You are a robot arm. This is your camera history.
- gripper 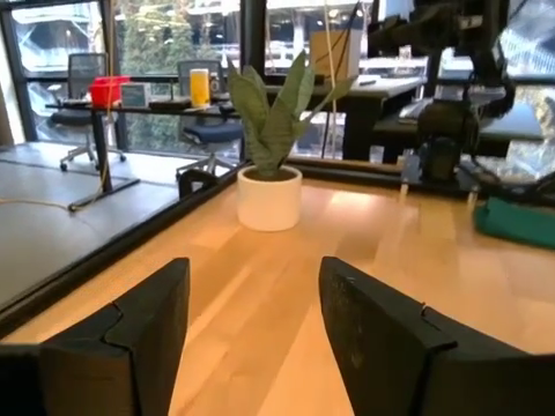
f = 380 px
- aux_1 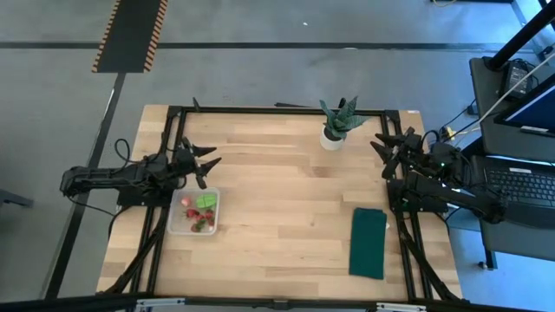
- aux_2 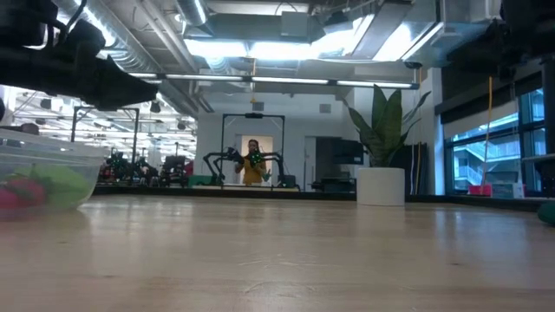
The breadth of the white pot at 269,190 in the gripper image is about nine centimetres.
